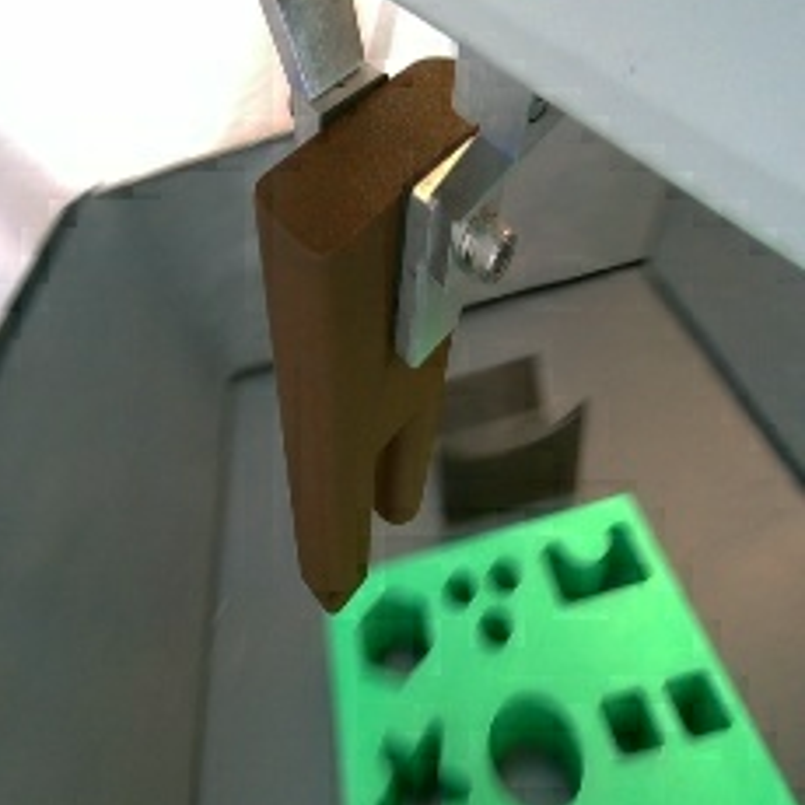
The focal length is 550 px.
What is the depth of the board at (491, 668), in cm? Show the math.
True size ≈ 23.7 cm
Endpoints: (334, 668), (726, 668)
Size in the image = 726 - 334 = 392 px
Depth = focal length × true size / size in the image = 550 × 23.7 / 392 = 33.3 cm
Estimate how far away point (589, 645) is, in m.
0.343
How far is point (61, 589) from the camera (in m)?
0.389
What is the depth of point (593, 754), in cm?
30.7
